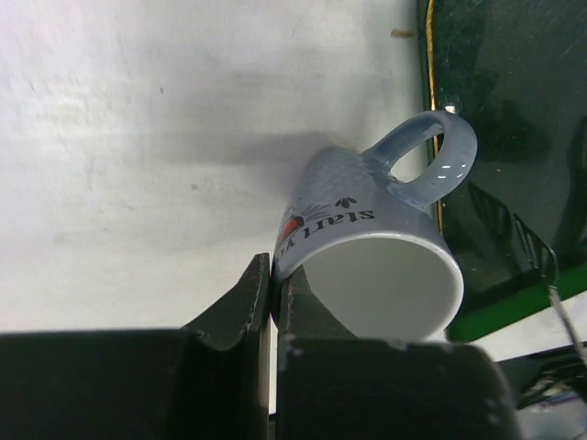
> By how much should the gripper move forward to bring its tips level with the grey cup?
About 0.9 cm.
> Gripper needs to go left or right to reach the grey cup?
Right.
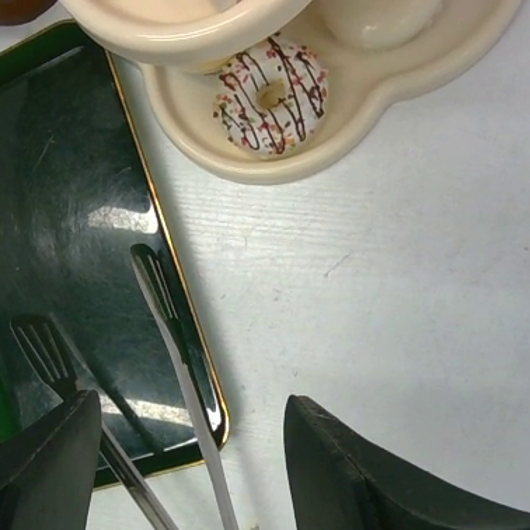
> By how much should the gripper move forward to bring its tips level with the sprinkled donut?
About 24.6 cm.
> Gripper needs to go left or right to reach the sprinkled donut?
Right.
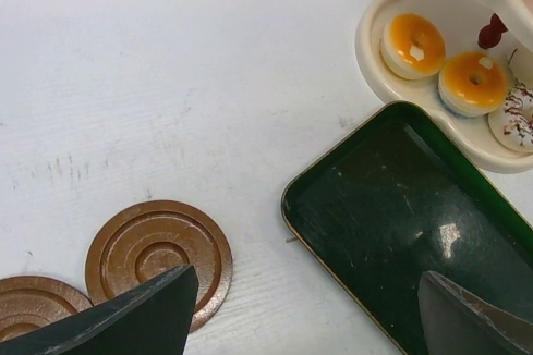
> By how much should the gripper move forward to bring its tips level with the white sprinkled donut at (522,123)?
About 27.1 cm.
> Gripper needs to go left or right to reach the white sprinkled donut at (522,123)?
Right.
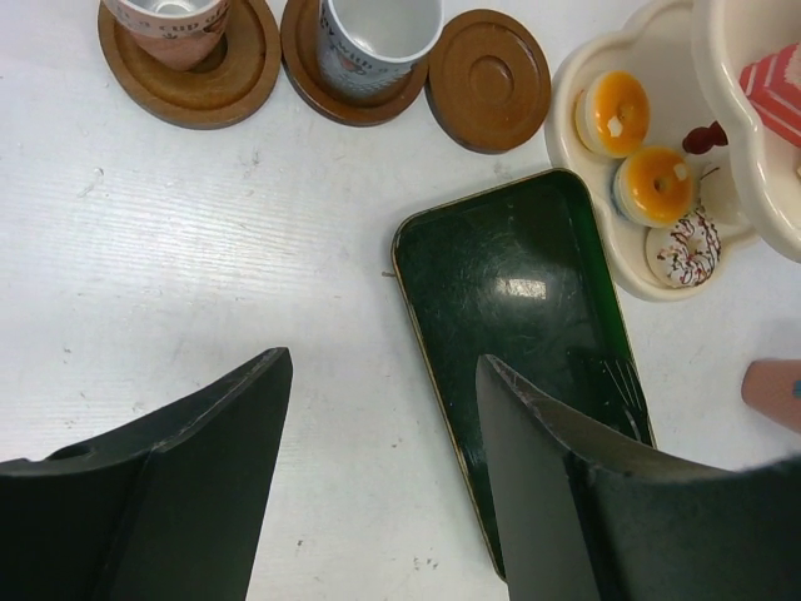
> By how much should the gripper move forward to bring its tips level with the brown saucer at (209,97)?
About 22.6 cm.
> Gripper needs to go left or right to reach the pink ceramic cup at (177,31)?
Left.
